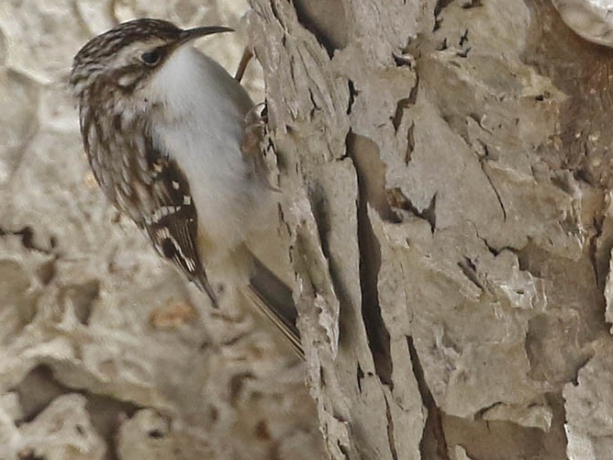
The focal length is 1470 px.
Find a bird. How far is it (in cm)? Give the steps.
Pixel: (183, 159)
Endpoints: (111, 29), (298, 354)
Size in the image = √((298 − 111)² + (354 − 29)²) = 375 px
Actual size ≈ 10.6 cm
Distance = focal length × actual size / size in the image = 1470 × 10.6 / 375 = 41.6 cm
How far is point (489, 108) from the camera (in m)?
0.279
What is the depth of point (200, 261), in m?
0.429
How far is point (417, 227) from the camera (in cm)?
29.1
